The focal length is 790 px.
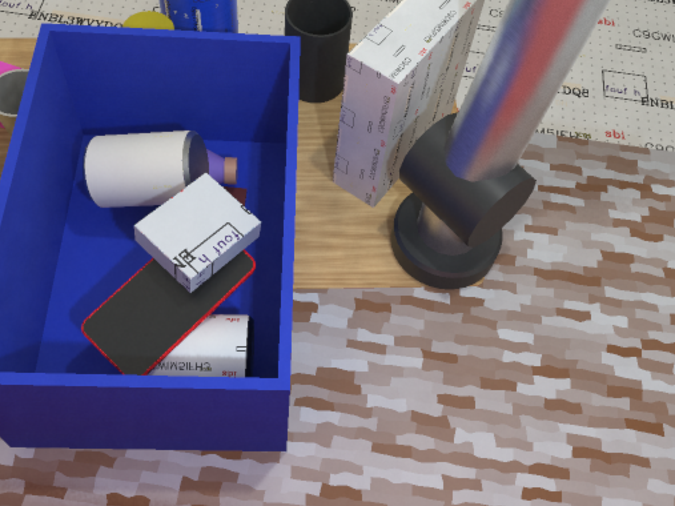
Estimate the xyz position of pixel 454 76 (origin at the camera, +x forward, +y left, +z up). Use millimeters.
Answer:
(893, -132, 199)

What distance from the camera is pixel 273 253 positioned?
0.87 meters

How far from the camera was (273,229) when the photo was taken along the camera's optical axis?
0.89 meters

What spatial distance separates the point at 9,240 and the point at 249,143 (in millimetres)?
329

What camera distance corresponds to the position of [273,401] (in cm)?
64.5

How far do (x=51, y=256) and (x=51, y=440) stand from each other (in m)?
0.20

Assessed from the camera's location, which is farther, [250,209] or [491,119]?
[250,209]

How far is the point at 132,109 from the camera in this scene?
2.941 ft

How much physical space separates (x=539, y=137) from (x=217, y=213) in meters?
0.46

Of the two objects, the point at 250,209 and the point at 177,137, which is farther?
the point at 250,209

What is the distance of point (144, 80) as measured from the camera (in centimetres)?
85.5

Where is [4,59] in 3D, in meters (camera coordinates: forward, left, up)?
(0.988, 0.415, 0.242)

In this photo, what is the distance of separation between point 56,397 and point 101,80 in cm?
37.4

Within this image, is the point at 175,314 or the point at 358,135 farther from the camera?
the point at 358,135

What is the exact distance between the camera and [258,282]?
0.85 m

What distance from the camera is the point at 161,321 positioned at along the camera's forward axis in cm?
73.2

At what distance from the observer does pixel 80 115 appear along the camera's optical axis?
0.90m

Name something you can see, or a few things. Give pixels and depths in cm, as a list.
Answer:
- box (404, 80): 74.1 cm
